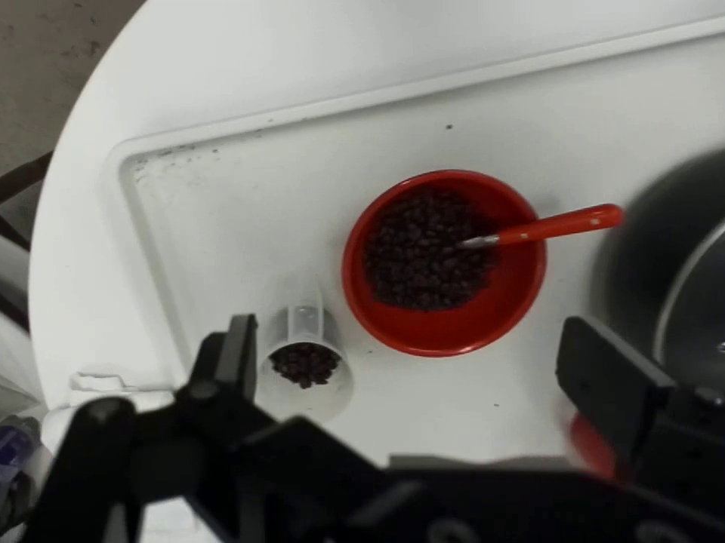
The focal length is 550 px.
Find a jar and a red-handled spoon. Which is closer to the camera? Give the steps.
Jar: at (304, 323), depth ~ 47.1 cm
Red-handled spoon: at (561, 223), depth ~ 41.4 cm
Compare the depths: 41.4 < 47.1
Closer to the camera: red-handled spoon
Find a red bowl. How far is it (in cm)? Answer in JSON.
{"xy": [421, 332], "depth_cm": 49.3}
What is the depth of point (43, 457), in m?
0.835
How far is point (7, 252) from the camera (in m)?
0.856
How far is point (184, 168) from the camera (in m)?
0.477
